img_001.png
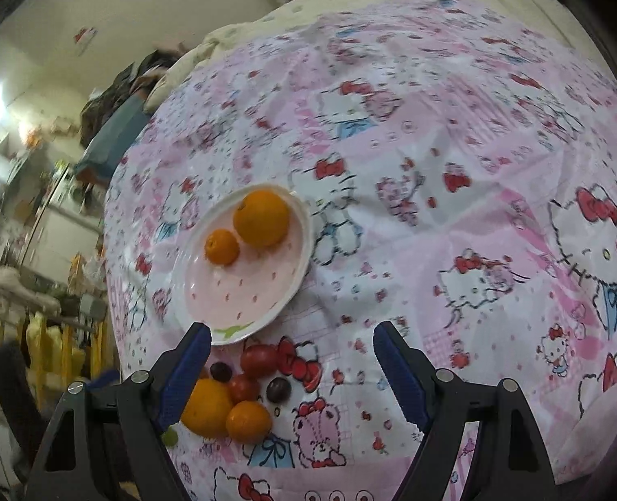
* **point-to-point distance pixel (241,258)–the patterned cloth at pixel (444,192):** 0.233 m.
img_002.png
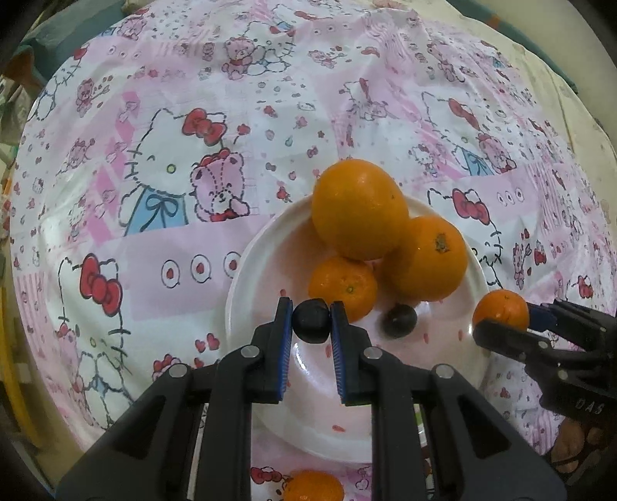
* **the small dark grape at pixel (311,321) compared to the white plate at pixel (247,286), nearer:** The small dark grape.
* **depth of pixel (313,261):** 0.165 m.
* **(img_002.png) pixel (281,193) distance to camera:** 0.175 m.
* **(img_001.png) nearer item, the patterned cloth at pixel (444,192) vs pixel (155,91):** The patterned cloth at pixel (444,192).
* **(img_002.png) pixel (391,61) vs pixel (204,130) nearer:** Pixel (204,130).
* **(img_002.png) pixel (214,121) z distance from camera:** 0.181 m.
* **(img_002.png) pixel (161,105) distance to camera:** 0.177 m.
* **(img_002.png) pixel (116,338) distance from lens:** 0.111 m.
